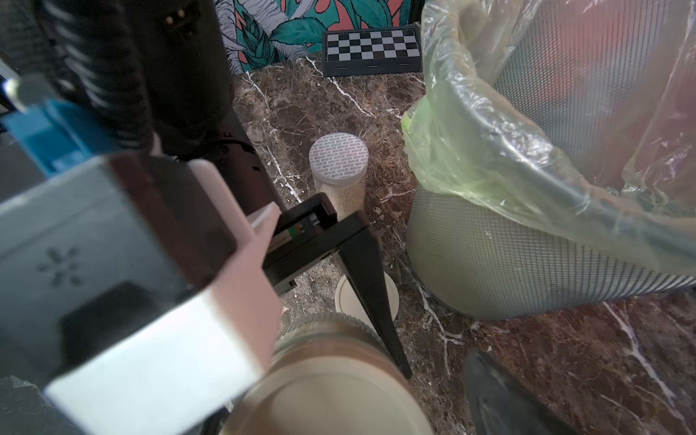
The depth at the point at (299, 214) is 12.5 cm.
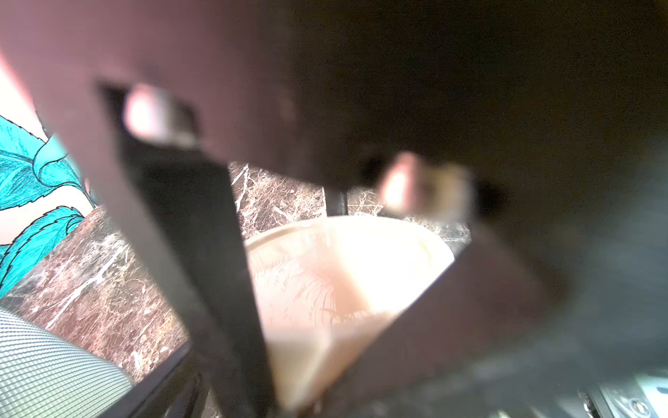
The depth at the point at (134, 322) is 31.4 cm.
